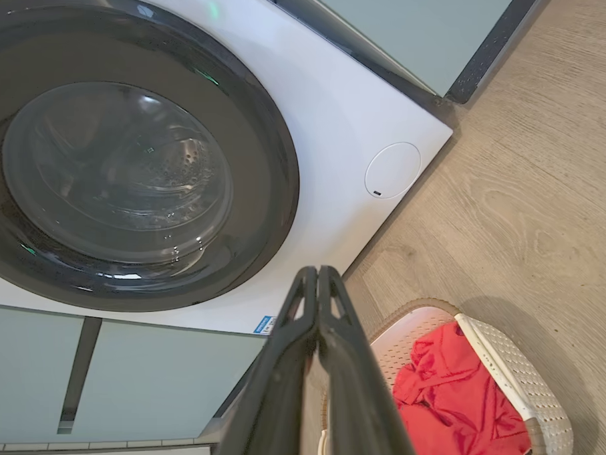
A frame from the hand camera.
How far is the spot at [39, 39] from where the picture was taken?
Roughly 0.342 m.
Depth of the spot at [603, 33] from the viewer?
0.436 m.
How far is the spot at [130, 164] beyond the spot at [118, 55] as seen from the camera?
0.122 m farther.
From where this photo was taken, how far away is the spot at [587, 294]?
That's 0.383 m.
Range to the spot at [605, 53]?
It's about 0.428 m away.
Checking: how far is the spot at [393, 281] from the spot at [130, 164]?
Around 0.506 m.
Camera distance of the spot at [393, 281]?
Maybe 0.656 m.
